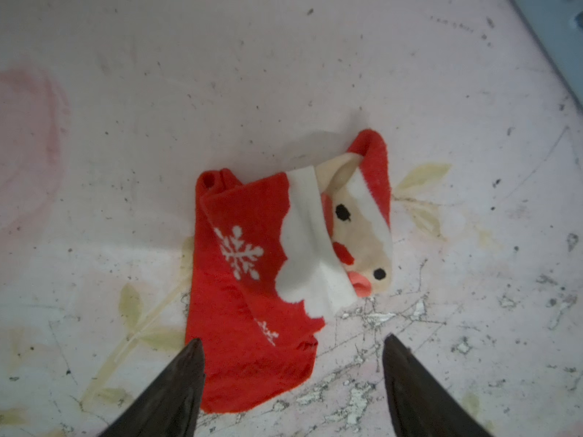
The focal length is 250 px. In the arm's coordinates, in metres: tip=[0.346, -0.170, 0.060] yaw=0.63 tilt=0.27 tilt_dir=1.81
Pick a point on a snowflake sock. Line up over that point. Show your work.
Snowflake sock: at (292, 237)
Spot straight below the gripper: (289, 317)
Offset right in the picture: about 0.002 m
Offset up in the picture: about 0.037 m
Picture right, in the arm's axes = (cos(yaw), sin(yaw)) = (cos(0.63), sin(0.63)) = (0.808, 0.589)
Picture up, in the arm's axes = (-sin(yaw), cos(yaw)) = (-0.589, 0.808)
Move = offset right * picture right + offset up * picture up = 0.002 * (0.808, 0.589) + 0.037 * (-0.589, 0.808) = (-0.020, 0.031) m
New position = tip + move = (0.346, -0.170) + (-0.020, 0.031) = (0.326, -0.139) m
Distance to move = sqrt((-0.020)^2 + 0.031^2) = 0.037 m
Lined up to begin with (within 0.02 m)? 0.037 >= 0.02, so no
